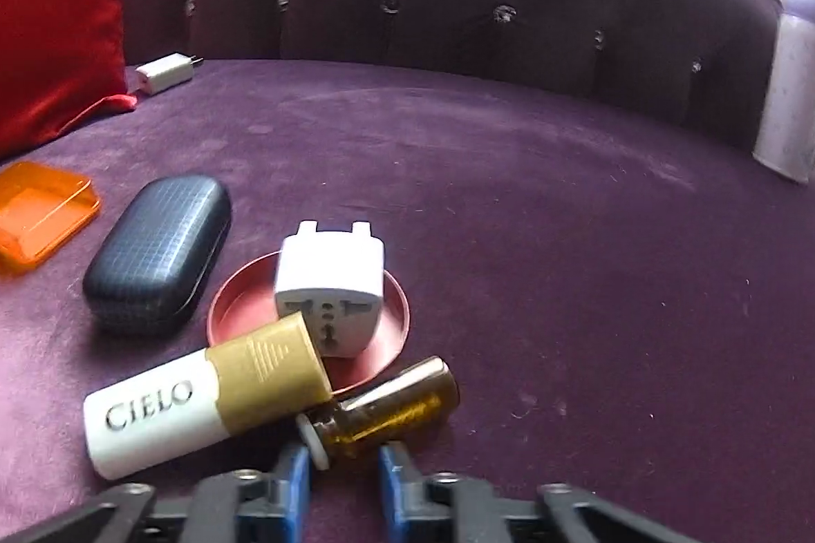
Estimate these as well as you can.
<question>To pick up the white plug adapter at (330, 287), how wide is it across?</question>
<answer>3.6 centimeters</answer>
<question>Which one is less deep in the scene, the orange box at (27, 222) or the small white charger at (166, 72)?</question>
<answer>The orange box</answer>
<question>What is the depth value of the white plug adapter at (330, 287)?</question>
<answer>16.5 centimeters</answer>
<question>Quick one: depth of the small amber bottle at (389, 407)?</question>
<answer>15.8 centimeters</answer>
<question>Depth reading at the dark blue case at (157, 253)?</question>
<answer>19.3 centimeters</answer>
